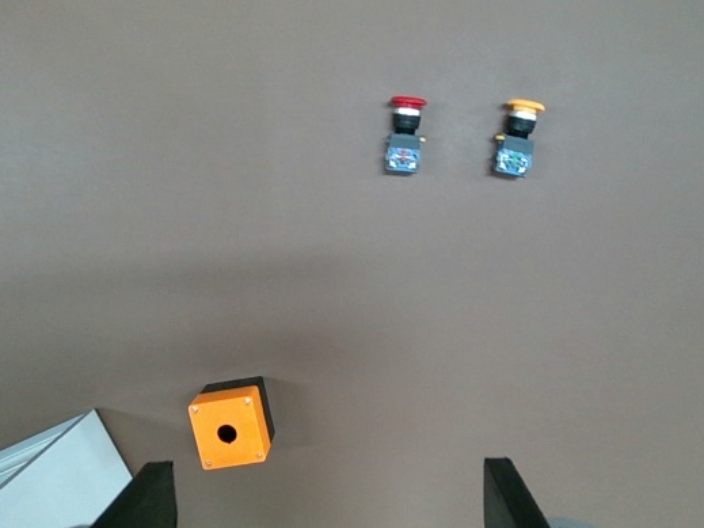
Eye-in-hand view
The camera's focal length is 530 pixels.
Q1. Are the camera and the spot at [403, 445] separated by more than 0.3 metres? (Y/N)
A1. Y

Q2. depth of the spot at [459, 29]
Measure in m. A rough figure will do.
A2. about 0.56 metres

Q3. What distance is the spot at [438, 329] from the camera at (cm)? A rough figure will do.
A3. about 61 centimetres

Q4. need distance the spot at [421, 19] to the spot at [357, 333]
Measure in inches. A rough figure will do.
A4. about 14 inches

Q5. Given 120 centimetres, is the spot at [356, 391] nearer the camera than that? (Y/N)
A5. Y

